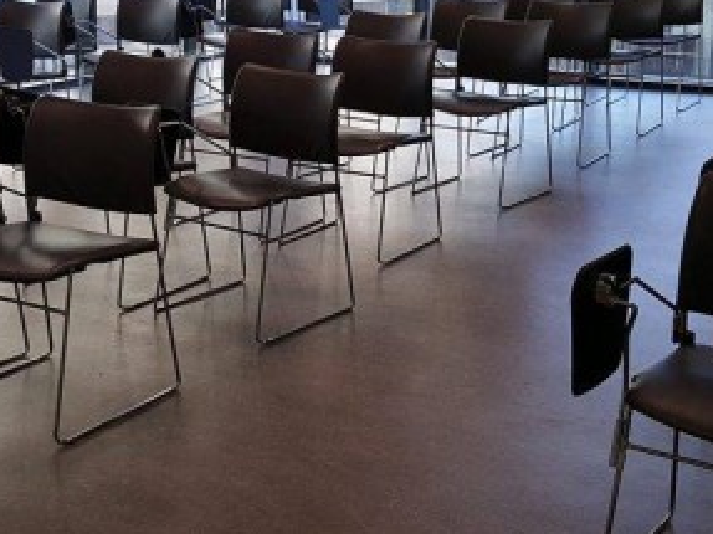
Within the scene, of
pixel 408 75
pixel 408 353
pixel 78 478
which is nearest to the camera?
pixel 78 478

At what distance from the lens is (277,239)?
583 cm

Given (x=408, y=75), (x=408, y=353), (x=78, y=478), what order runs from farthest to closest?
(x=408, y=75), (x=408, y=353), (x=78, y=478)

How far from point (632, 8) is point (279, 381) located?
17.4 ft

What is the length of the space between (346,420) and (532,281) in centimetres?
168

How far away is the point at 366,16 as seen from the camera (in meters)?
7.05

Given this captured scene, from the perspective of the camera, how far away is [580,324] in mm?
2785

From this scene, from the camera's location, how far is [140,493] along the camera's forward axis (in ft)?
11.7

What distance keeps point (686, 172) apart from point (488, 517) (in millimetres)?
4528

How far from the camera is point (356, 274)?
18.3 ft

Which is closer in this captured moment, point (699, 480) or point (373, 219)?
point (699, 480)

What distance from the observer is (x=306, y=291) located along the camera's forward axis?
5.31 m

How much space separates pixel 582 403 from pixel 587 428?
0.20 metres

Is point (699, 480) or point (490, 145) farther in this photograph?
point (490, 145)

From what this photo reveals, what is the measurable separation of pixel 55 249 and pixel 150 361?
0.69 meters

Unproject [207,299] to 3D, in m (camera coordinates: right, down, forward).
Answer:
(-0.58, 0.13, 5.20)

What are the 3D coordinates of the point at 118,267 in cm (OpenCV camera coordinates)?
(-99, 0, 554)

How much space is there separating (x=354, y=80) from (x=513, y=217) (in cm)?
107

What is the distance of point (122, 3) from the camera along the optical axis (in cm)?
824

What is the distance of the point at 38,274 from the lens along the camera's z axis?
370cm

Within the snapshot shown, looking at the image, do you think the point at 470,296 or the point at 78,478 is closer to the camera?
the point at 78,478

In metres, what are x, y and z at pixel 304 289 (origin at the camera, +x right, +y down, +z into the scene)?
(-0.21, 0.09, 5.34)

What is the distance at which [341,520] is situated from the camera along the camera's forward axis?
11.3 feet
